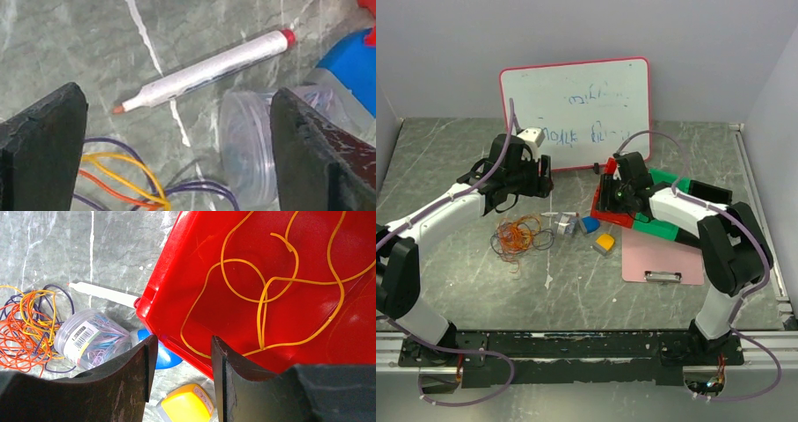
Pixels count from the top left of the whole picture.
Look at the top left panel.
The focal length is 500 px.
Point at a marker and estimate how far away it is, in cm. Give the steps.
Location: (205, 71)
Edges: (114, 110), (294, 34)
Size in pixels = sqrt((294 - 114)^2 + (110 - 34)^2) = 195 px
Real size ≈ 11.1 cm
Depth = focal length * real size / size in pixels = 500 * 11.1 / 195 = 28.5 cm
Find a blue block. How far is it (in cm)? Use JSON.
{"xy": [364, 72], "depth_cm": 28.6}
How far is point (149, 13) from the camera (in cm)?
28.3
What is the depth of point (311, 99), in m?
0.265
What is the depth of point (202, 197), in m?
0.286
